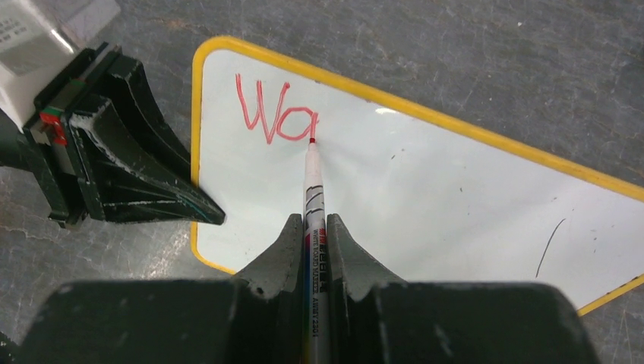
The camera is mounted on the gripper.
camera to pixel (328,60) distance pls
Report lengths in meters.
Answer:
0.348 meters.
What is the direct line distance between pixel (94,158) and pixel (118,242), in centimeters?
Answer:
17.1 centimeters.
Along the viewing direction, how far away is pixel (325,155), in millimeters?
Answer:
195 millimeters.
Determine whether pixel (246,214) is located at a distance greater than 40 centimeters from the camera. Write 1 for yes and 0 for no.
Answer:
0
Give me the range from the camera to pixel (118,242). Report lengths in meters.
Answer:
0.316 meters.
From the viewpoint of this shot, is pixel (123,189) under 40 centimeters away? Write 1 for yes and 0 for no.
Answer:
1
